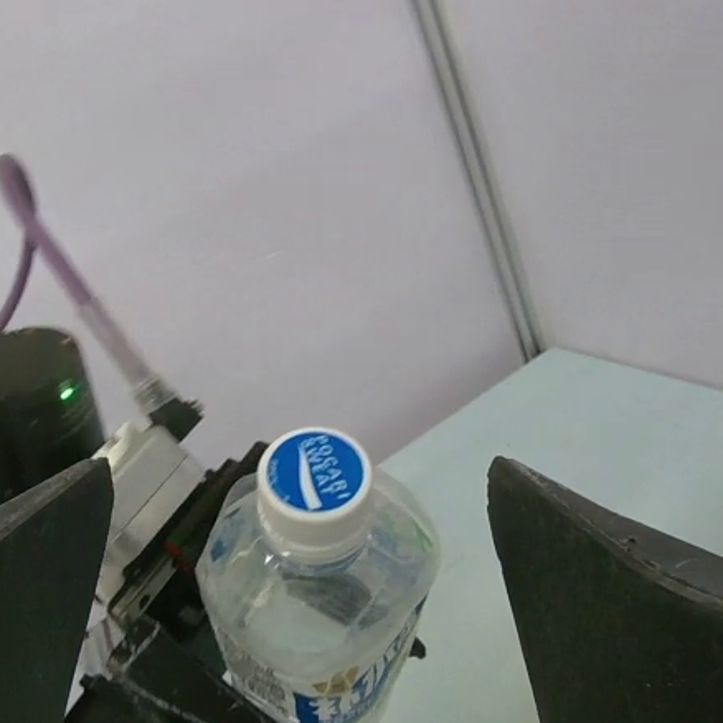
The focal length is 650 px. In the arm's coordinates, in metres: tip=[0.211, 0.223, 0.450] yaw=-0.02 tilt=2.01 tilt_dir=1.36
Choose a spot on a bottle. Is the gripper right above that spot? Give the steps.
Bottle: pixel (319, 562)
Going straight down, the gripper lands at: (322, 524)
Gap right in the picture ≈ -0.008 m
Gap up in the picture ≈ 0.009 m, ignoring height (the point only appears below the landing spot because of the viewpoint)
Picture right, in the arm's axes = (cos(yaw), sin(yaw)) = (cos(-0.02), sin(-0.02)) = (1.000, -0.020)
Picture up, in the arm's axes = (-sin(yaw), cos(yaw)) = (0.020, 1.000)
Move = gap right × picture right + gap up × picture up = -0.008 × (1.000, -0.020) + 0.009 × (0.020, 1.000) = (-0.008, 0.009) m
Target = tip + move = (0.211, 0.223) + (-0.008, 0.009) = (0.203, 0.232) m
Distance to move = √((-0.008)² + 0.009²) = 0.012 m
Lined up (within 0.02 m)? 0.012 < 0.02, so yes
